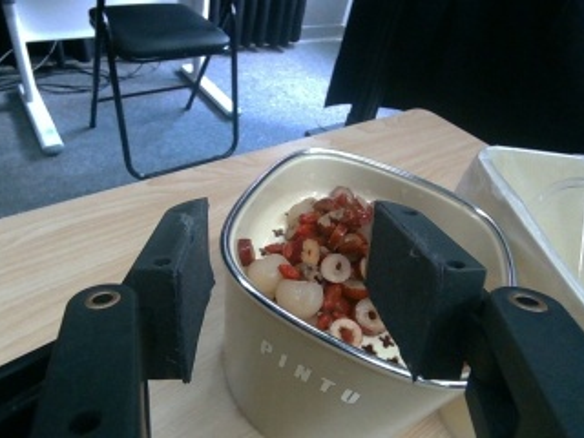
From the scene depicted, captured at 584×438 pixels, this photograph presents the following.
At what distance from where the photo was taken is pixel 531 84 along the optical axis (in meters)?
1.33

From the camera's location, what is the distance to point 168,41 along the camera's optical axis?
3.712 ft

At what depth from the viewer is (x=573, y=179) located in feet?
0.98

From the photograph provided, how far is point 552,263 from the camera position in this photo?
201 mm

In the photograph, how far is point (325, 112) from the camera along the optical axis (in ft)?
6.35

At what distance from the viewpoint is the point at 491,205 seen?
0.24 m

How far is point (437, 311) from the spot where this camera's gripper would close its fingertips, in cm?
4.8

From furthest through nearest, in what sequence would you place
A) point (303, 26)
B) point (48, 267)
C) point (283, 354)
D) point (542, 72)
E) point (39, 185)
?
1. point (303, 26)
2. point (542, 72)
3. point (39, 185)
4. point (48, 267)
5. point (283, 354)

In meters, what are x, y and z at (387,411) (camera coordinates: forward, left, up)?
(0.184, -0.043, -0.088)

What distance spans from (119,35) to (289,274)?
45.56 inches

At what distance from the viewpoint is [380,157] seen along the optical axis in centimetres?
52.7

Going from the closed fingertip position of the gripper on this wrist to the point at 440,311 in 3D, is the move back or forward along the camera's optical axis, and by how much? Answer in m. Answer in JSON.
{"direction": "back", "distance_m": 0.037}

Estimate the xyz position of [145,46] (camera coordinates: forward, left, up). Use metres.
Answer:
(1.091, 0.420, 0.492)

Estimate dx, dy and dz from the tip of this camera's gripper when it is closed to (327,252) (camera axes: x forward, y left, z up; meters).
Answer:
(0.096, -0.020, -0.010)

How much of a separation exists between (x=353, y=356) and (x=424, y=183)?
14.1 centimetres

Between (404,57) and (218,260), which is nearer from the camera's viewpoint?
(218,260)

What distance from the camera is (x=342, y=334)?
188 millimetres

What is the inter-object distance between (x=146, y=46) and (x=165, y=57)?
0.06 meters

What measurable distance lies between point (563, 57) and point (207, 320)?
1.40 m

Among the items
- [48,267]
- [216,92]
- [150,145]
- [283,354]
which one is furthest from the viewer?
[216,92]

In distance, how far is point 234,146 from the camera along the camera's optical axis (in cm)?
149.2

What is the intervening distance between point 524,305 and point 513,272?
0.528 feet

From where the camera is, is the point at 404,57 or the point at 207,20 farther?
the point at 404,57

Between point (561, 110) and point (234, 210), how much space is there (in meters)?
1.42

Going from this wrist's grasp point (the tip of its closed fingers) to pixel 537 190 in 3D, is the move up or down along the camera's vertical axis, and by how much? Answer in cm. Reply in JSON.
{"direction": "up", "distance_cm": 2.8}

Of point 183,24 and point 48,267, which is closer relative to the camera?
point 48,267

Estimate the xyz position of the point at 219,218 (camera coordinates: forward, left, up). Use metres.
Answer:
(0.385, 0.072, 0.001)
